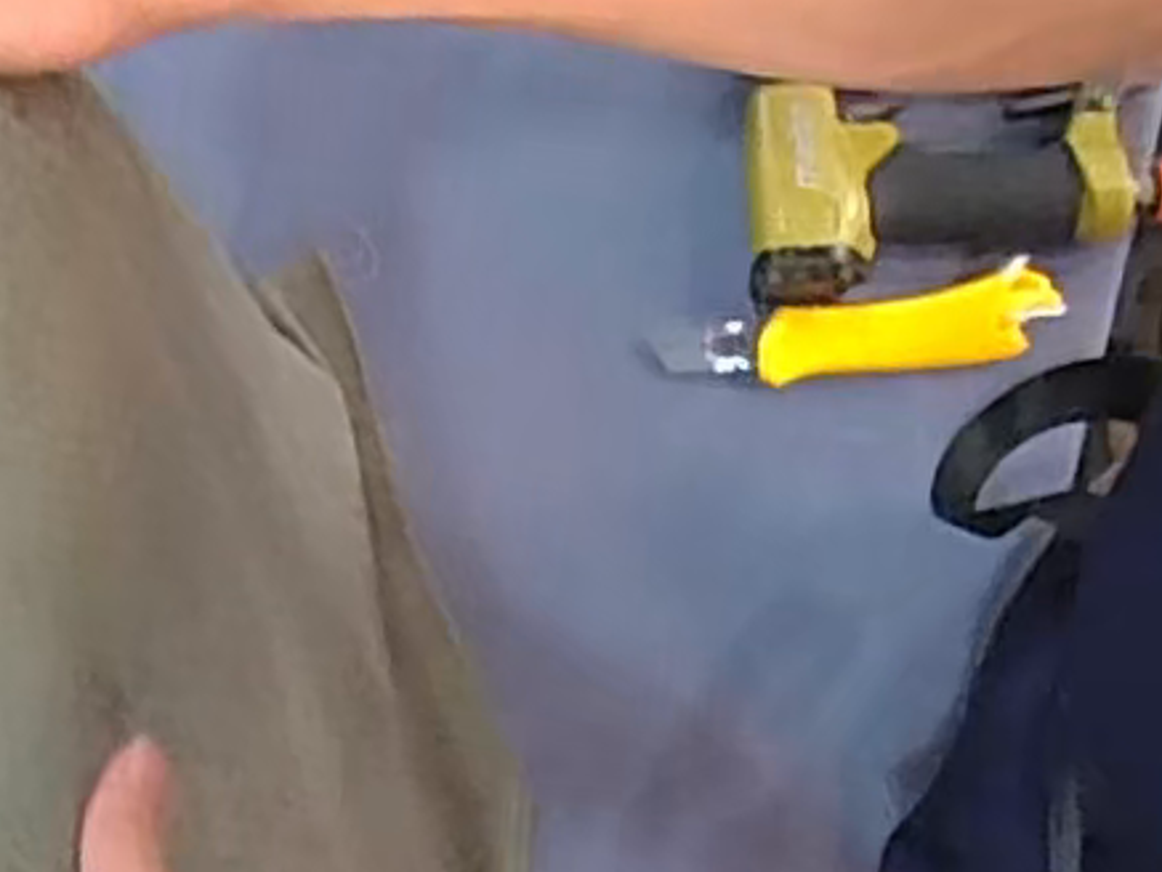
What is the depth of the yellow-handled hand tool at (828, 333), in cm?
73.4
